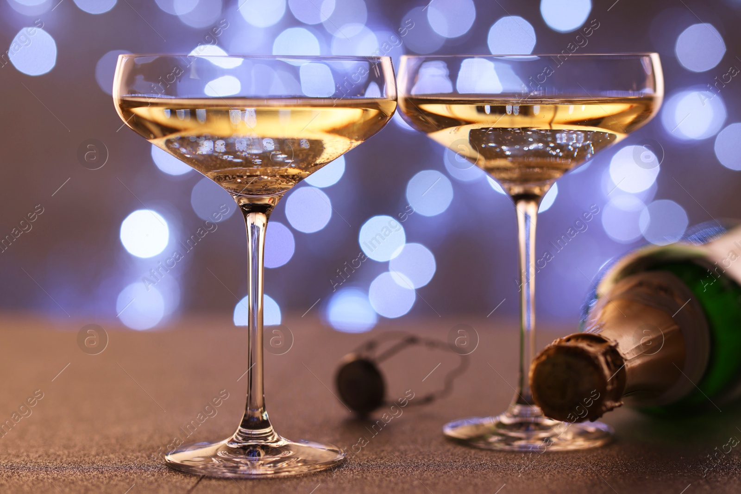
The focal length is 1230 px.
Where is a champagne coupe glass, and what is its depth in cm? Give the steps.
Pixel: (255, 170)
Opposite edges: (255, 58), (255, 475)
Size in pixels = 475 - 58 = 417 px
Real size: about 16.5 cm
Distance = focal length * real size / size in pixels = 1230 * 16.5 / 417 = 48.7 cm
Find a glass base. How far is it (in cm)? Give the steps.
Pixel: (255, 459)
Opposite edges: (165, 460), (344, 457)
Size in pixels = sqrt((344 - 165)^2 + (460 - 457)^2) = 179 px
Real size: about 7.1 cm
Distance = focal length * real size / size in pixels = 1230 * 7.1 / 179 = 48.8 cm
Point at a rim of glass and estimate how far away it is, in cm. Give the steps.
Pixel: (270, 58)
Opposite edges: (118, 55), (390, 58)
Size in pixels = sqrt((390 - 118)^2 + (58 - 55)^2) = 272 px
Real size: about 10.8 cm
Distance = focal length * real size / size in pixels = 1230 * 10.8 / 272 = 48.8 cm
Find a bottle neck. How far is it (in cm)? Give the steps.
Pixel: (627, 349)
Opposite edges: (536, 401), (701, 308)
Size in pixels = sqrt((701 - 536)^2 + (401 - 308)^2) = 189 px
Real size: about 8.1 cm
Distance = focal length * real size / size in pixels = 1230 * 8.1 / 189 = 52.7 cm
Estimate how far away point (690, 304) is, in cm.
53.4
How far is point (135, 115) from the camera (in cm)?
49.7
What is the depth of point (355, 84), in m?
0.491
